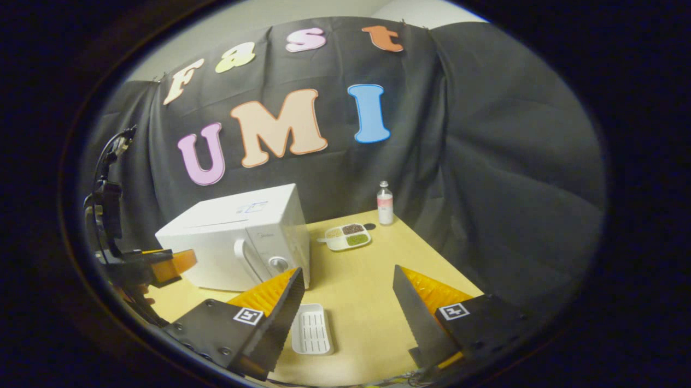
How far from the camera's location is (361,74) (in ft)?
1.87

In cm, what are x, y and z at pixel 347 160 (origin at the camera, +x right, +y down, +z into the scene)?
(1.0, -15.8, 71.1)

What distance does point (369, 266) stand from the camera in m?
0.45

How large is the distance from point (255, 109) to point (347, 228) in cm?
65.7

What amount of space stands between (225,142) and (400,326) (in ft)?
2.90

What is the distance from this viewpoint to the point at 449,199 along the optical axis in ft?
2.53

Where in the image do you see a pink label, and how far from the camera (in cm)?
(385, 203), 62.5 cm

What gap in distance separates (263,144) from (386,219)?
0.59 m

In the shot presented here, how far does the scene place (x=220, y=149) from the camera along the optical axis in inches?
22.90

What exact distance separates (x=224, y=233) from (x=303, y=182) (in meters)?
0.45

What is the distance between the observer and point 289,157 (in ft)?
2.17

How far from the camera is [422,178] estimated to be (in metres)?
0.80

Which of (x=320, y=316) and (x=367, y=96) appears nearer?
(x=320, y=316)

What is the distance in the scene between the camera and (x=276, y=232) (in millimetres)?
306

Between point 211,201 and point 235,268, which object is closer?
point 235,268

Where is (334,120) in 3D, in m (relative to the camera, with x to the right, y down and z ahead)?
(-0.042, -0.327, 0.637)

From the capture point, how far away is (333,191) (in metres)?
0.75

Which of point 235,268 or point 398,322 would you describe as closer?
point 398,322

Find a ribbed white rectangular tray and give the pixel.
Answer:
(311,330)
